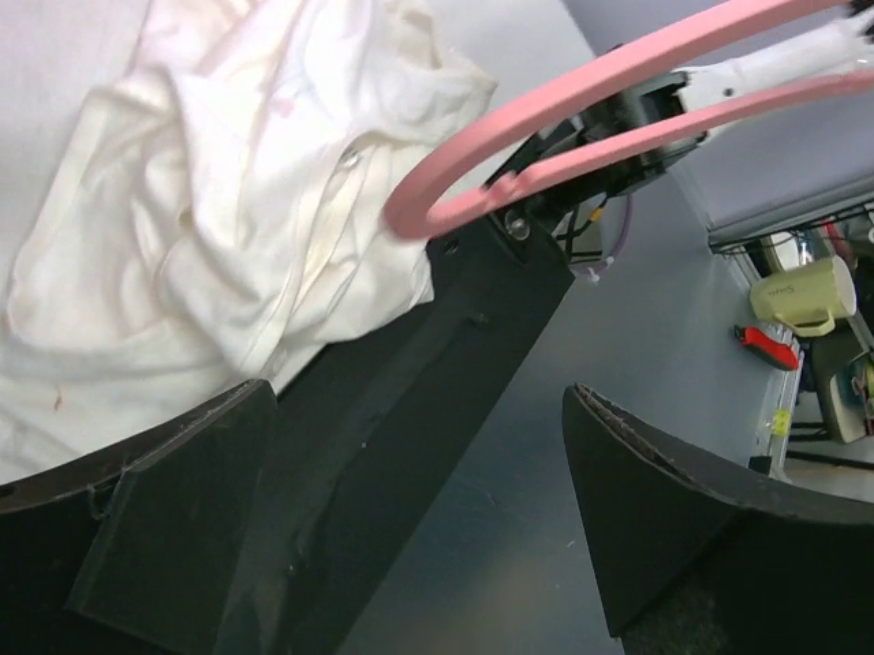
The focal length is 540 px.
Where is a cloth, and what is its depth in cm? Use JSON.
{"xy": [210, 244], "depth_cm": 22.9}
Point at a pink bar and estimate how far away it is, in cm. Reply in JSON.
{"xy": [660, 57], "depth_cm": 14.6}
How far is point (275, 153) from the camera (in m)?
0.26
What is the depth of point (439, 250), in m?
0.44
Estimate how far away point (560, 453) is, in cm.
48.1
